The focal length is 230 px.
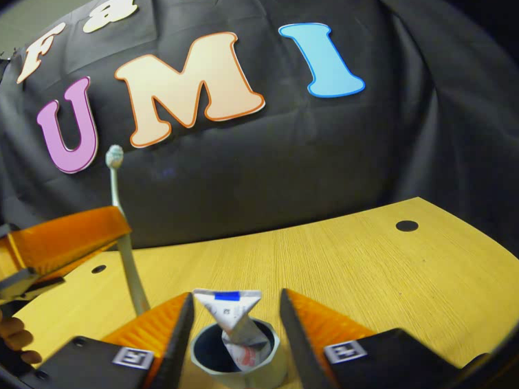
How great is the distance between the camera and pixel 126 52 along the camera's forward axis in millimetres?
460

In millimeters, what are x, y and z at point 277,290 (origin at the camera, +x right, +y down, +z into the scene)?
(31, 168, 312)

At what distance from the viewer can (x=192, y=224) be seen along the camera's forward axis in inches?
22.89

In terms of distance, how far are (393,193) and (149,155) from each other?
0.71 metres

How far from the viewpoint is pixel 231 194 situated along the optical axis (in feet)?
1.85

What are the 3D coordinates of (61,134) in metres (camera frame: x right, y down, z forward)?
(-0.637, -0.234, 0.470)

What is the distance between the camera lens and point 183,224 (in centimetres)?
58.2

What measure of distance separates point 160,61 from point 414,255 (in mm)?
800

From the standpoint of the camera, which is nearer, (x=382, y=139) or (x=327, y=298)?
(x=327, y=298)

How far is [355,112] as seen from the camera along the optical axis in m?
0.52

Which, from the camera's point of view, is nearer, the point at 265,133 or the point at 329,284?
the point at 329,284

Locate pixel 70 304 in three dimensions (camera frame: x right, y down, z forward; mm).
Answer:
(-440, 300, 308)

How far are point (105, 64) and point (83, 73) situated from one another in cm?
8.4

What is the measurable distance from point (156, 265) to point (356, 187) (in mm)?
569

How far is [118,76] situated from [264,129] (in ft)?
1.63

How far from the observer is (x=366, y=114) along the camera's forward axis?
1.700 ft

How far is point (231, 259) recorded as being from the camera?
441 millimetres

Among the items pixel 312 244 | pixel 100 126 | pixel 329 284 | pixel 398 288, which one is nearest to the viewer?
pixel 398 288

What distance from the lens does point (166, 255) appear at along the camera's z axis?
522 mm

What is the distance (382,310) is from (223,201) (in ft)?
1.51

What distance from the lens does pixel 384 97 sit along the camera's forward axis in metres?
0.51

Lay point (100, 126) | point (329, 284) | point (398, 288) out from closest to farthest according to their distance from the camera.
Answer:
point (398, 288) → point (329, 284) → point (100, 126)

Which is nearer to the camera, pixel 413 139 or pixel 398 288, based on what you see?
pixel 398 288
